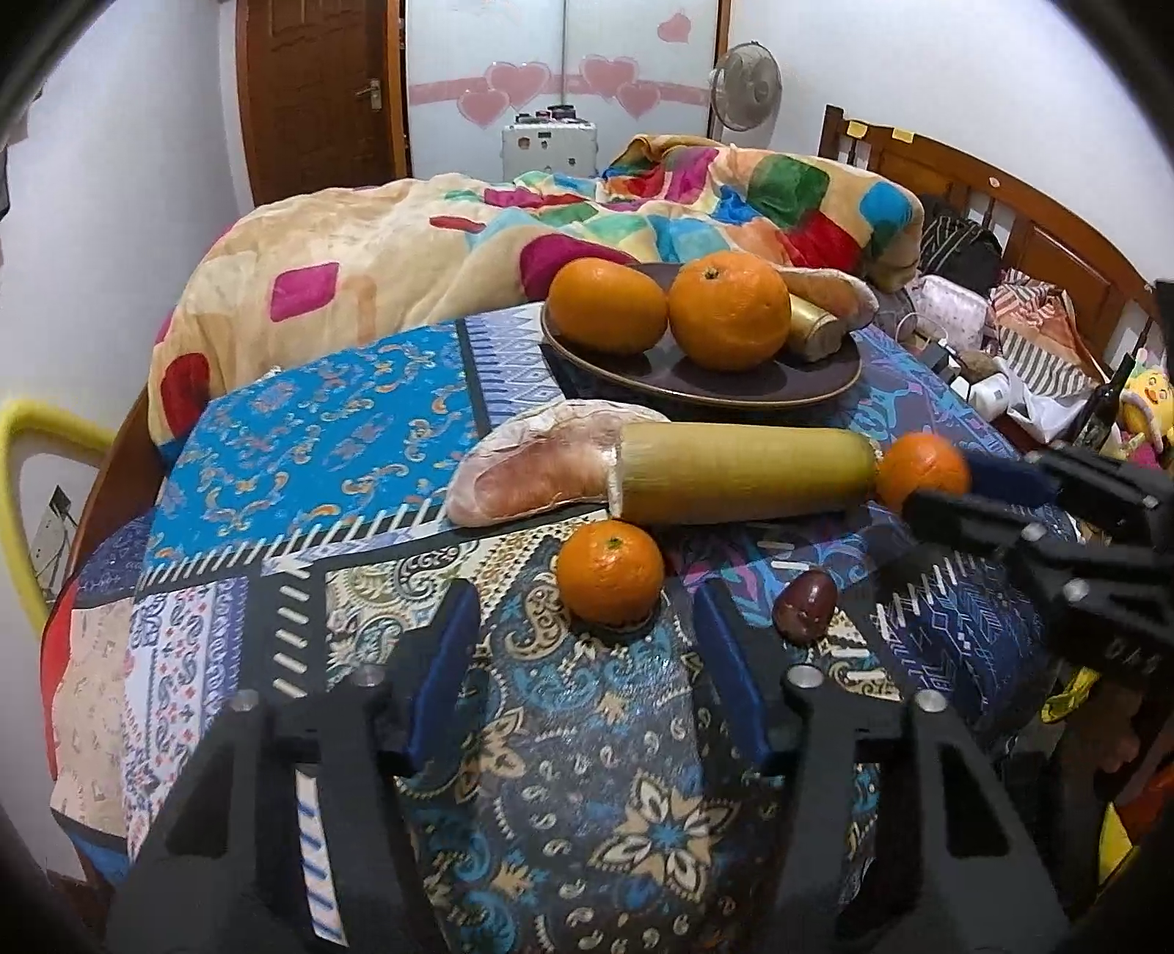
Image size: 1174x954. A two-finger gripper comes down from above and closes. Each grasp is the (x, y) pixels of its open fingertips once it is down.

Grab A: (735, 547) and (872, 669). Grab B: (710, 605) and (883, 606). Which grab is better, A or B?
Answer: B

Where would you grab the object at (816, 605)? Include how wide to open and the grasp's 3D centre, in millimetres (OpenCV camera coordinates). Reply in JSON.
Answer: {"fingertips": [[748, 609], [853, 604]], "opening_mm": 41, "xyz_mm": [73, 45, 135]}

